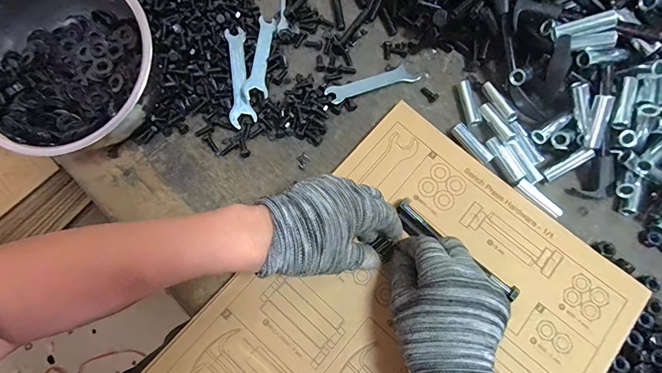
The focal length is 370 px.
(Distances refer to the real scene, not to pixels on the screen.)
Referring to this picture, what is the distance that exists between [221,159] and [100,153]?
127 mm

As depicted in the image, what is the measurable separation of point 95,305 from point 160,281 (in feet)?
0.166

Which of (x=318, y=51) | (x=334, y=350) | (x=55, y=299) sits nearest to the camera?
(x=55, y=299)

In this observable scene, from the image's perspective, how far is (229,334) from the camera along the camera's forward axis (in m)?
0.318

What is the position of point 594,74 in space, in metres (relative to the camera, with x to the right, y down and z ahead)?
(0.269, -0.114, 0.374)

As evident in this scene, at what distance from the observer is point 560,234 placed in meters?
0.358

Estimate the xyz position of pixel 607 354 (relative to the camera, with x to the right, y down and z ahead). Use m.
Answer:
(0.245, 0.149, 0.324)

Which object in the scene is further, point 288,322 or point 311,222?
point 288,322

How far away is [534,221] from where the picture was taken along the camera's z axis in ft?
1.187

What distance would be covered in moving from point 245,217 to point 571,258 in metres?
0.308

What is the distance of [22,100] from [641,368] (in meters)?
0.608

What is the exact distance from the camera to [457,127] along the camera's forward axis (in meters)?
0.383

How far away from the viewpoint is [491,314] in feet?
0.861

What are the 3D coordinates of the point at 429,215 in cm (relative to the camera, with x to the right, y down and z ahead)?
(9.7, 2.9, 36.0)

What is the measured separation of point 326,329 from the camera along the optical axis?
12.85 inches

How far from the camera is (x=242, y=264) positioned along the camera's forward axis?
26.1 cm

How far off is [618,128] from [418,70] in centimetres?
20.4

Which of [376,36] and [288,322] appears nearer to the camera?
[288,322]

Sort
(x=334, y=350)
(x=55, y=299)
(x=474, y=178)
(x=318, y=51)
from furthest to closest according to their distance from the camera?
(x=318, y=51), (x=474, y=178), (x=334, y=350), (x=55, y=299)

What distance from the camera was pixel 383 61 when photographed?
0.418 metres

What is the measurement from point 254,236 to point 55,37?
317 millimetres

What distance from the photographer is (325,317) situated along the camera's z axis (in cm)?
33.0

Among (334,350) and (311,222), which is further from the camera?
(334,350)
